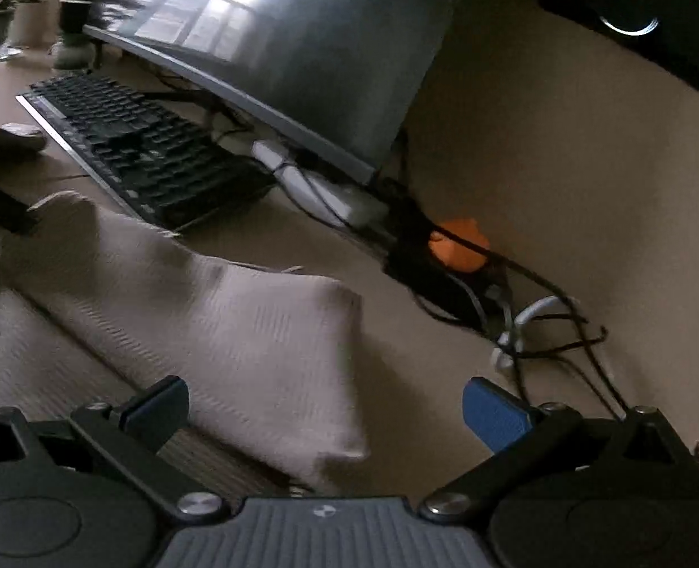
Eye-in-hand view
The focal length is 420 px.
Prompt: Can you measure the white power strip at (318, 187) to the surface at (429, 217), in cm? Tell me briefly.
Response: My estimate is 12.4 cm.

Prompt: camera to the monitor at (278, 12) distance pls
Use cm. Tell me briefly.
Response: Somewhere near 34.2 cm.

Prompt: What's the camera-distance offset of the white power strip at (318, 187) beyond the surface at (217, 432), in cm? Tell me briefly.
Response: The white power strip at (318, 187) is farther by 25.3 cm.

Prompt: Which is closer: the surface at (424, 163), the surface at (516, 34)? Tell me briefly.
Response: Pretty sure it's the surface at (516, 34).

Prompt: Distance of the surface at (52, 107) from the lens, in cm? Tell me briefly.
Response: 38.9 cm from the camera.

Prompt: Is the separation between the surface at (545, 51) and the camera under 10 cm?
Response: nope

